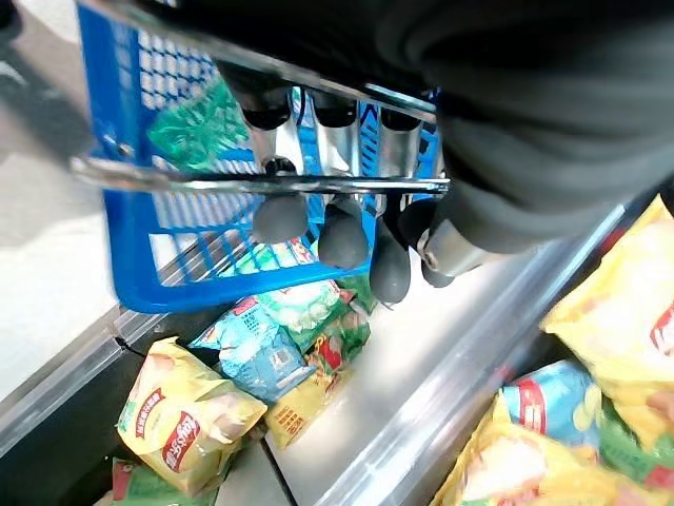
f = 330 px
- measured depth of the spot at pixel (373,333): 72.6cm
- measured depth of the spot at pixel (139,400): 54.1cm
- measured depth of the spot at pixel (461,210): 7.9cm
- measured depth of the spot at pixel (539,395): 39.5cm
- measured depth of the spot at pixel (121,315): 56.9cm
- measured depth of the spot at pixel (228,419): 51.4cm
